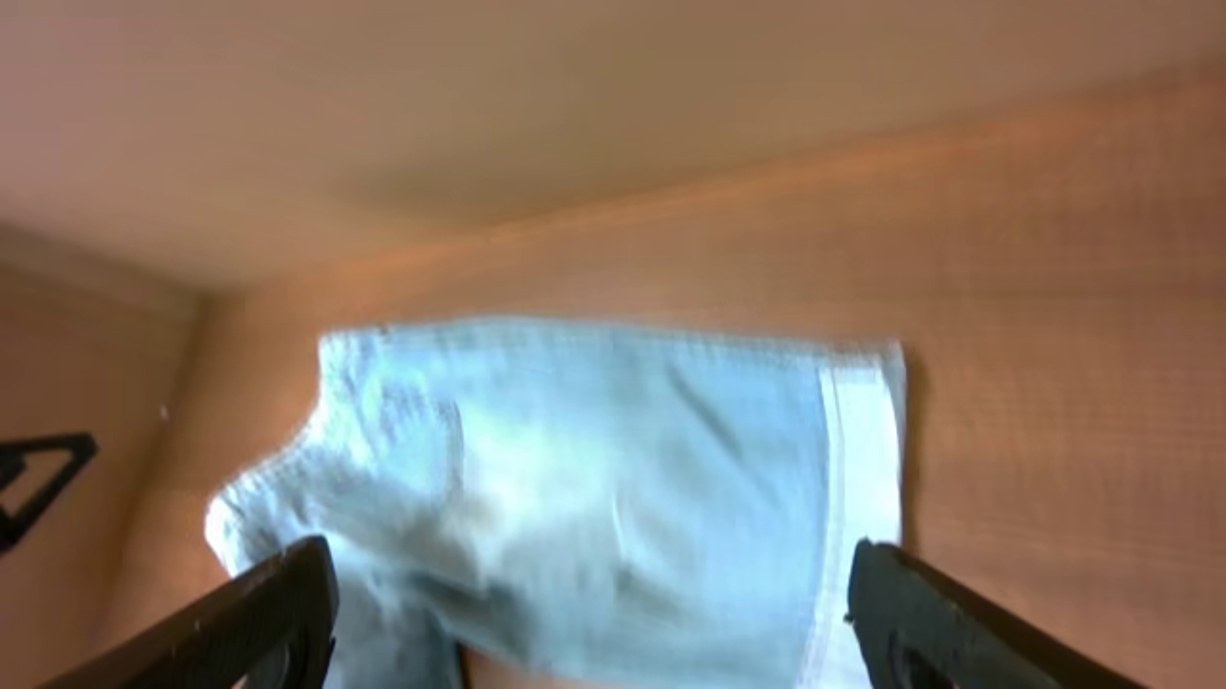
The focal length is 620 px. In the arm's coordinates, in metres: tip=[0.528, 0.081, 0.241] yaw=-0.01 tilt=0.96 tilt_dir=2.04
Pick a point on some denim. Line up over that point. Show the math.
Denim: pixel (594, 490)
Going straight down, the gripper lands at: (901, 588)
Gap right in the picture ≈ -0.176 m
Gap up in the picture ≈ 0.058 m
Picture right, in the arm's axes = (cos(yaw), sin(yaw)) = (cos(-0.01), sin(-0.01)) = (1.000, -0.010)
Picture up, in the arm's axes = (-sin(yaw), cos(yaw)) = (0.010, 1.000)
Move = gap right * picture right + gap up * picture up = -0.176 * (1.000, -0.010) + 0.058 * (0.010, 1.000) = (-0.175, 0.060) m
Goal = tip + move = (0.528, 0.081) + (-0.175, 0.060) = (0.353, 0.141) m
Length of the move = sqrt((-0.175)^2 + 0.060^2) = 0.185 m
Lined up to begin with (within 0.02 m)? 0.185 >= 0.02, so no
